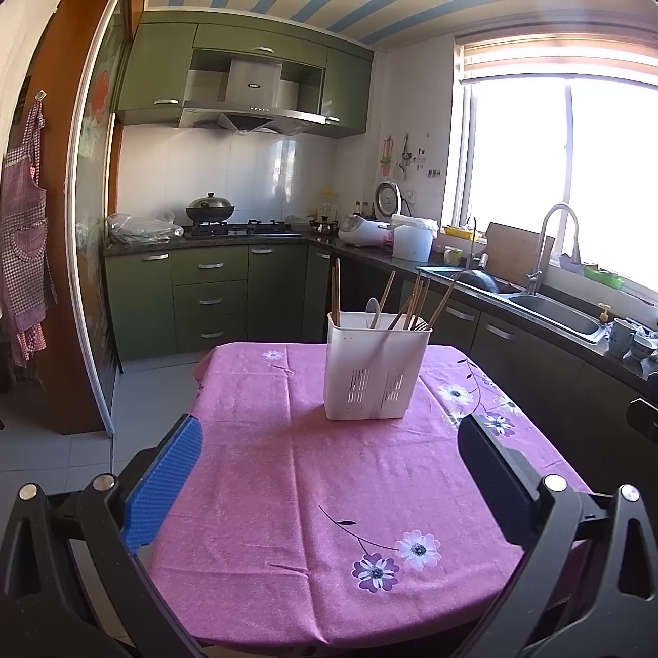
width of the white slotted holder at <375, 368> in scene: 5 inches
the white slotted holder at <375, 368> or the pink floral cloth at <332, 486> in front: The pink floral cloth
